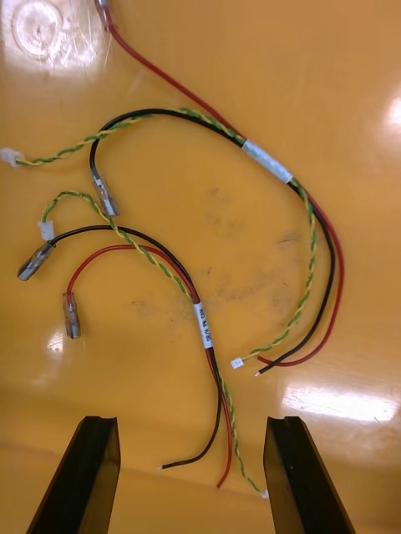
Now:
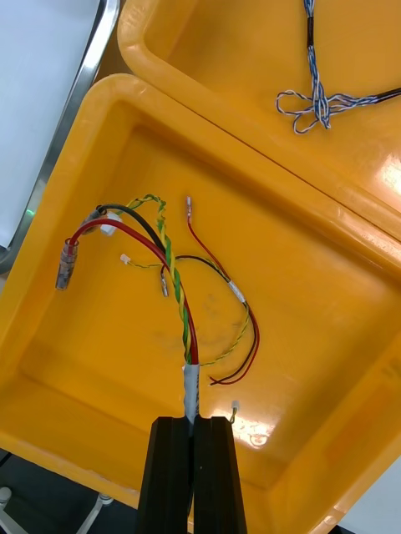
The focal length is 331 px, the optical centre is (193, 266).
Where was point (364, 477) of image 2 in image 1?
out of view
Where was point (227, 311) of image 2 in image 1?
[260, 216]
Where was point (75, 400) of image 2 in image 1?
[40, 454]
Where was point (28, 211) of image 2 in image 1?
out of view
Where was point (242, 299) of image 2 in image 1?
[286, 176]
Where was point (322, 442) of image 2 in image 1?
out of view
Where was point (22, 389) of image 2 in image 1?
out of view
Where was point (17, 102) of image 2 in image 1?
out of view
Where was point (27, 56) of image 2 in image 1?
out of view
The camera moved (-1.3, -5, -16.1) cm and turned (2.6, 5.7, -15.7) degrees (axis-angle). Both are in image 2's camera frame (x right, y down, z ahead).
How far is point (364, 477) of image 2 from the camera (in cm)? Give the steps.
Match in image 1: out of view, so can't triangulate
Depth: about 27.7 cm
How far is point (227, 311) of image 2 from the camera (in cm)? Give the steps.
Match in image 1: (260, 216)
Lens distortion: small
Corrected for the turn = (260, 216) rotated by (-2.6, -5.7, 15.7) degrees = (235, 247)
Shift in y = 247 - 311 = -64 px
Pixels from centre = 247 - 266 = -19 px
Depth = (focal length * move down - pixels from centre * move ahead) / shift = (331 * (-5) - (-19) * (-16.1)) / (-64) = (-1655 - 305.9) / (-64) = -1960.9 / (-64) = 30.6 cm
